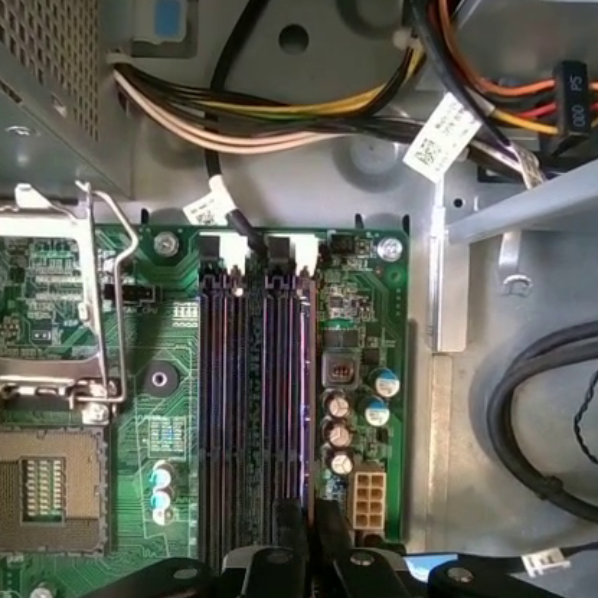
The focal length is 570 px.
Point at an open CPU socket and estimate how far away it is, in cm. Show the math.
Location: (36, 486)
Opposite edges: (43, 430), (43, 551)
Size in pixels = 551 − 430 = 121 px
Actual size ≈ 4.0 cm
Depth = focal length × actual size / size in pixels = 570 × 4.0 / 121 = 18.8 cm
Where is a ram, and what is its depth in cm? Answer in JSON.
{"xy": [307, 420], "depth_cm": 17.3}
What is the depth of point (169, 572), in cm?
10.4
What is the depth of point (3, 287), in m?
0.180
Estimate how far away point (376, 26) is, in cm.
19.0
